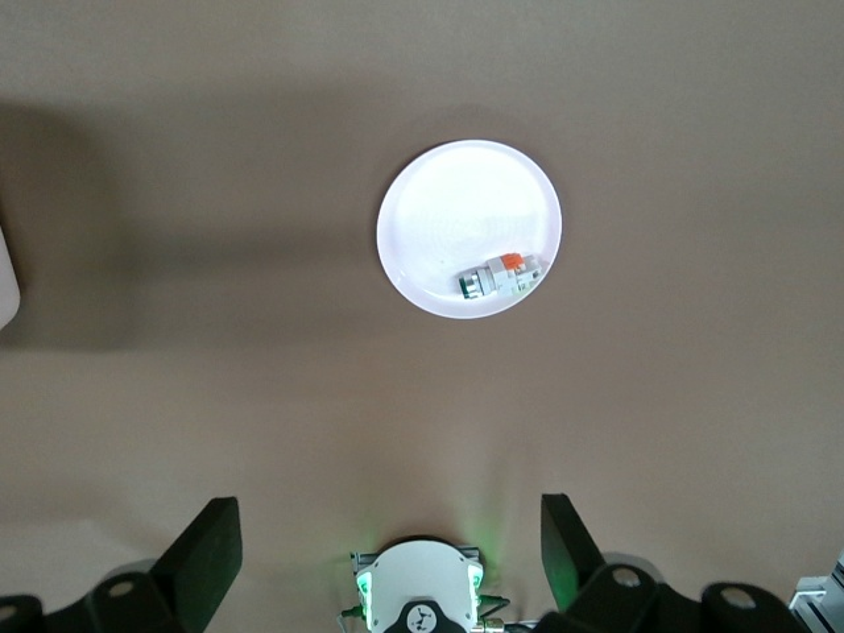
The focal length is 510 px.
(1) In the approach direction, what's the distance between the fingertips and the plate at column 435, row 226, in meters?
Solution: I'd say 0.366 meters.
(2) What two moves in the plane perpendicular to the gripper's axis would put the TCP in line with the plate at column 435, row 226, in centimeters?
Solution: Move the gripper 2.5 centimeters to the right and 11.1 centimeters up.
